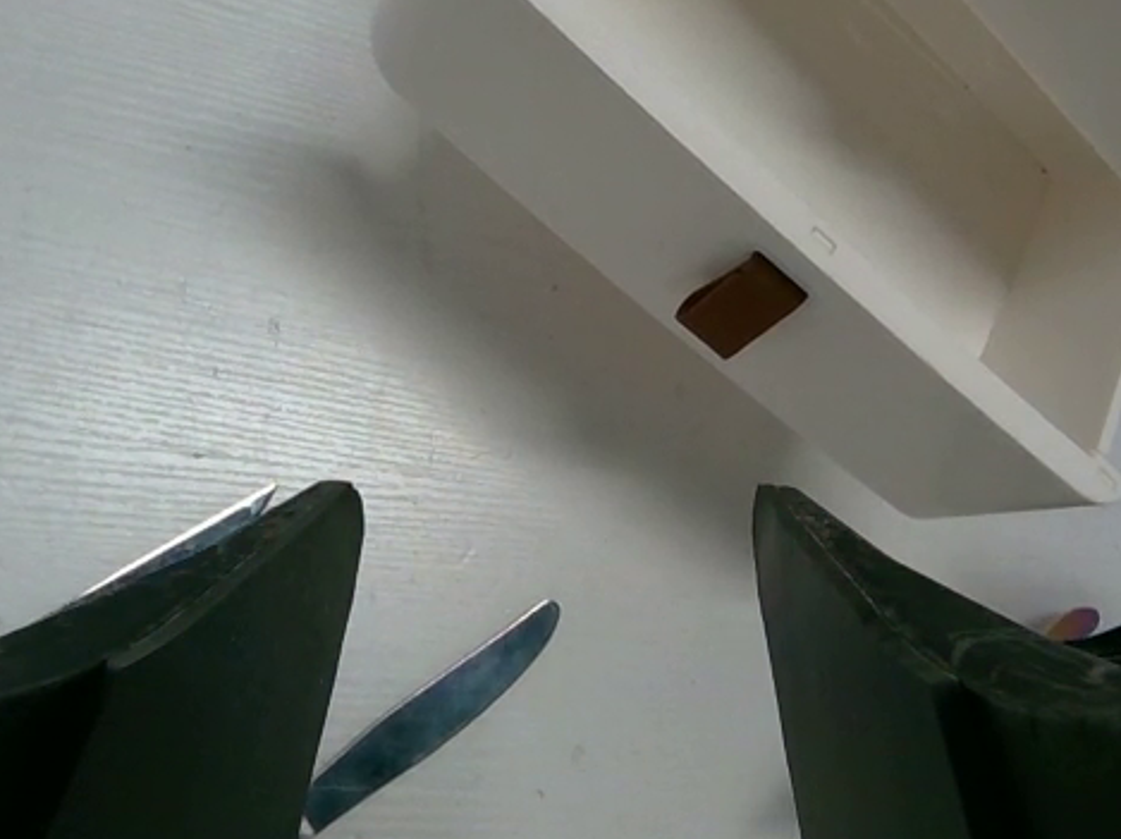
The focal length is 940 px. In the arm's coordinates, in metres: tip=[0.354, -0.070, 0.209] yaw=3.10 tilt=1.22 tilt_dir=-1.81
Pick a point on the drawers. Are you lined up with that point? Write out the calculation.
Drawers: pixel (797, 225)
Going straight down, the gripper lands at: (293, 590)
Offset right in the picture ≈ 0.092 m
Offset up in the picture ≈ 0.091 m
Picture right, in the arm's axes = (cos(yaw), sin(yaw)) = (cos(3.10), sin(3.10)) = (-0.999, 0.042)
Picture up, in the arm's axes = (-sin(yaw), cos(yaw)) = (-0.042, -0.999)
Move = offset right * picture right + offset up * picture up = 0.092 * (-0.999, 0.042) + 0.091 * (-0.042, -0.999) = (-0.096, -0.087) m
Goal = tip + move = (0.354, -0.070) + (-0.096, -0.087) = (0.258, -0.157) m
Distance to move = sqrt((-0.096)^2 + (-0.087)^2) = 0.130 m
Lined up (within 0.02 m)? 0.130 >= 0.02, so no
